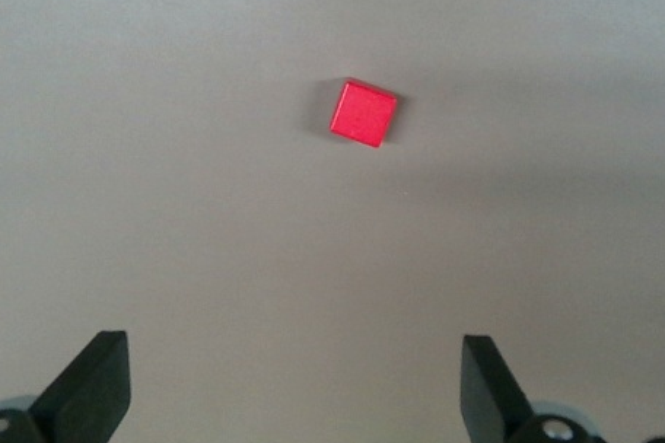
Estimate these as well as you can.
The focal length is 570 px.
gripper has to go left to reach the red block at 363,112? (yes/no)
no

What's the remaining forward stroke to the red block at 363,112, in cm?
~36.8 centimeters

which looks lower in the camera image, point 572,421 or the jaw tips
point 572,421

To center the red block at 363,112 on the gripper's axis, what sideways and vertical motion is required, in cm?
right 4.0 centimeters and up 7.0 centimeters

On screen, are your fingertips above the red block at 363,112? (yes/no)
no

